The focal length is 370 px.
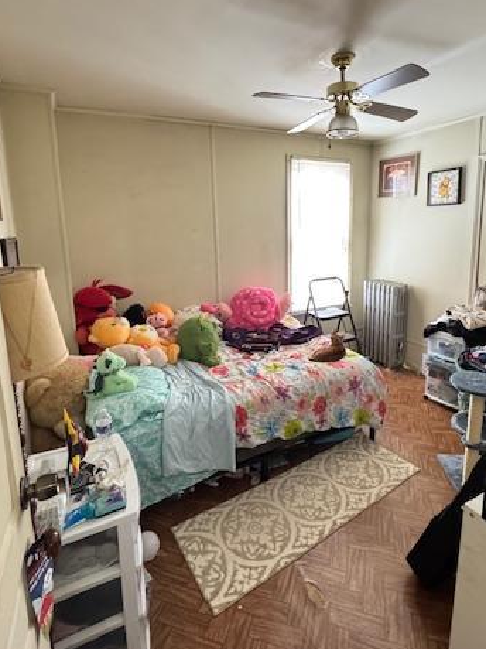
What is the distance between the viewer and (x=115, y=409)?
2.07 metres

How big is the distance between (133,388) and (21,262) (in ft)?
3.75

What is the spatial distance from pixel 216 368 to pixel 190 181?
5.56 feet

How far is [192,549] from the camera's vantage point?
1978 millimetres

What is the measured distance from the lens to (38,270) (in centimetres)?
107

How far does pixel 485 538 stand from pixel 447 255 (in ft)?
9.31

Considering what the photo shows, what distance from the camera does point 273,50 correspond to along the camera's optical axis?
1.73m

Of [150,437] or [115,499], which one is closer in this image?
[115,499]

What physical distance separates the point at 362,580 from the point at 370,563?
0.11 m

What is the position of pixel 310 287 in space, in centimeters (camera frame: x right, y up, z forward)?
(74, 42, 397)

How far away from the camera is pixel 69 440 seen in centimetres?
161

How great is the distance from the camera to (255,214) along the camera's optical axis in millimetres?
3565

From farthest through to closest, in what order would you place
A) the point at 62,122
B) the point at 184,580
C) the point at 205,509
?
the point at 62,122 > the point at 205,509 > the point at 184,580

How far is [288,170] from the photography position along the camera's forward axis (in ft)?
11.8

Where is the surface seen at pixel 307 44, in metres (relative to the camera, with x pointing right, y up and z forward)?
(0.32, 1.39, 1.67)

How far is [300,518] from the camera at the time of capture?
213 cm

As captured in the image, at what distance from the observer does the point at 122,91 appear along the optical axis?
238 centimetres

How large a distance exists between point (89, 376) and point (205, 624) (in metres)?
1.29

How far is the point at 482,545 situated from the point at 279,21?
206 centimetres

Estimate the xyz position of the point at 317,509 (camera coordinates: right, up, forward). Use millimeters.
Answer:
(424, -1017, 2181)

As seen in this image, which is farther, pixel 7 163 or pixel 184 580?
pixel 7 163

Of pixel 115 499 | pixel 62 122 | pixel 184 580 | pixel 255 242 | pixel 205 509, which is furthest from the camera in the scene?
pixel 255 242

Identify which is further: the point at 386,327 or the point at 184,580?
the point at 386,327
